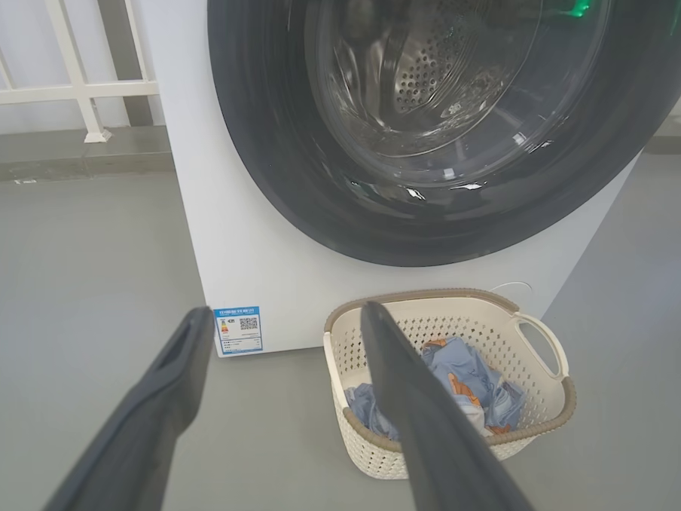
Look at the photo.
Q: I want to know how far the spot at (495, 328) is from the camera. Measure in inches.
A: Approx. 22.6 in
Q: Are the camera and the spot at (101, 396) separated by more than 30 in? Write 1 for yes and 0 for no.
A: 0
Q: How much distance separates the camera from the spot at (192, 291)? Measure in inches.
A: Approx. 27.0 in
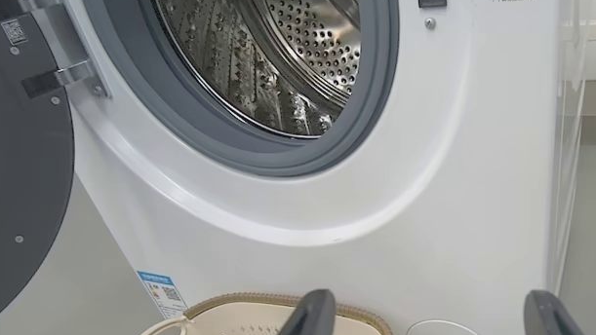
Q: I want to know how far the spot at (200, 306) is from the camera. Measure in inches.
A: Approx. 23.8 in
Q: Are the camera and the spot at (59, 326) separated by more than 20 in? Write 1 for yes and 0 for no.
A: 1
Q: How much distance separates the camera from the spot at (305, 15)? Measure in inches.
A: Approx. 27.1 in
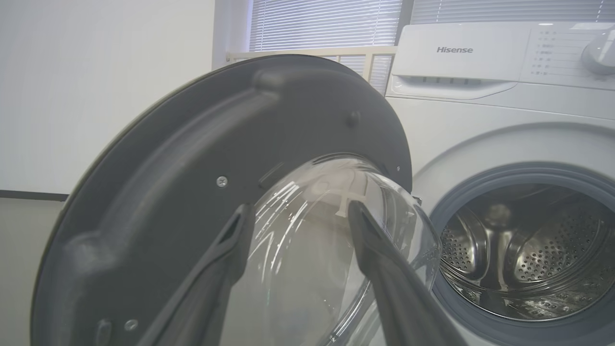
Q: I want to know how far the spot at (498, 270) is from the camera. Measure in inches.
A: Approx. 16.6 in
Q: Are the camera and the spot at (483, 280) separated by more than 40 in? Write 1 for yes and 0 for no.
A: 0
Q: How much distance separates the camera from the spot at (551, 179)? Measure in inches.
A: Approx. 13.3 in
